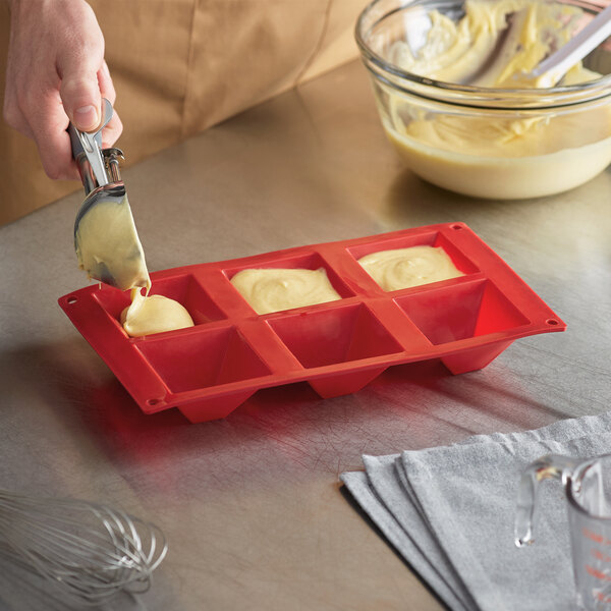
Q: Can you see whether the measuring cup handle at column 532, row 489 or the red silicone mold at column 312, row 333 is farther from the camera?
A: The red silicone mold.
Q: How much distance separates the camera from the empty mold cavity at column 334, row 335 (mm)?
A: 916 mm.
Q: How far is the surface at column 610, row 291 from where the picture was taken (mm)?
A: 1002 mm.
Q: Distance of the surface at column 360, row 485 from the lens (mm)?
A: 817 mm.
Q: Report the depth value at the surface at column 131, row 520. I need it in mm.
A: 779 mm.
